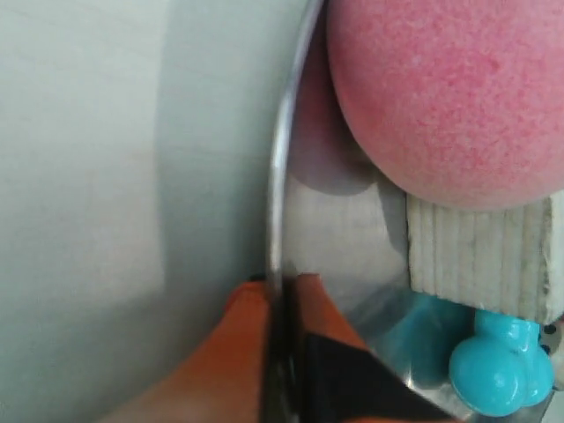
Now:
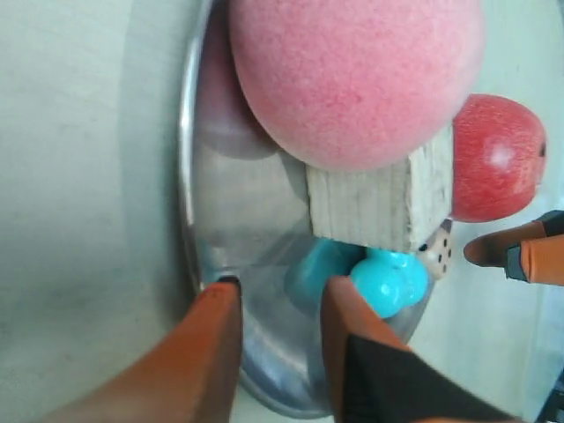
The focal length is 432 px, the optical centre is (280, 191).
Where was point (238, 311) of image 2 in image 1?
on the gripper
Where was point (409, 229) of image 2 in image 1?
moved
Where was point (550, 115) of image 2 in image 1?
out of view
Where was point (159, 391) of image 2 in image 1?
on the gripper
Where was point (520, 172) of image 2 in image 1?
out of view
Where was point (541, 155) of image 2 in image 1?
out of view
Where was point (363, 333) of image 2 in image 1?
on the gripper
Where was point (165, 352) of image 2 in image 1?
on the gripper
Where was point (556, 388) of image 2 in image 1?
out of view
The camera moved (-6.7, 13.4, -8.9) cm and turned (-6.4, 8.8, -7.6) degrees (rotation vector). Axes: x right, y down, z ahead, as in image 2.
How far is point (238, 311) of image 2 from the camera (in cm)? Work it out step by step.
Same point in image 1: it moves with the camera, so can't triangulate
Estimated depth ≈ 10.6 cm
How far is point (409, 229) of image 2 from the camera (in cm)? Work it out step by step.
Same point in image 1: it moved, so can't triangulate
Estimated depth ≈ 16.9 cm
